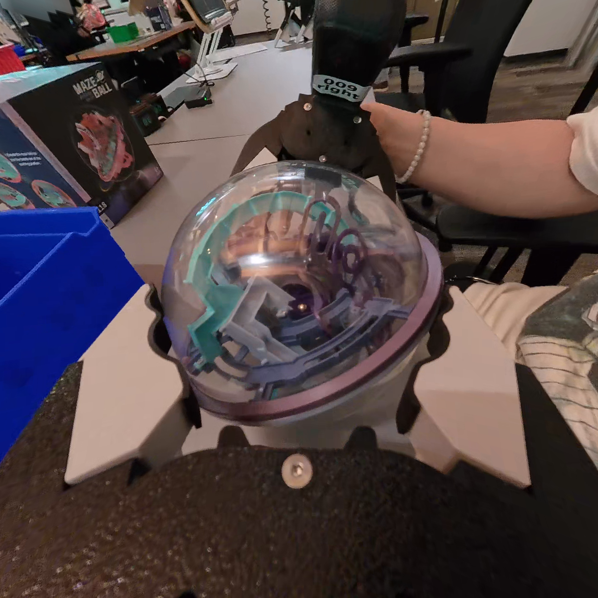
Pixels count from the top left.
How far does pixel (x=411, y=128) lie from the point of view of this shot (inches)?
Approximately 10.2 in
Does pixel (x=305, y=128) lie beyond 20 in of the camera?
No
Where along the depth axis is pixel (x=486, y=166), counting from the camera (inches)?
Approximately 10.6 in
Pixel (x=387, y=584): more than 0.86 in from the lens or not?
Yes
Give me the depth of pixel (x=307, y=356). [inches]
Approximately 4.1 in
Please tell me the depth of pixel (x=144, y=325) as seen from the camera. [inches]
Approximately 3.6 in
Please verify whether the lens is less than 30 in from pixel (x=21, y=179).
Yes
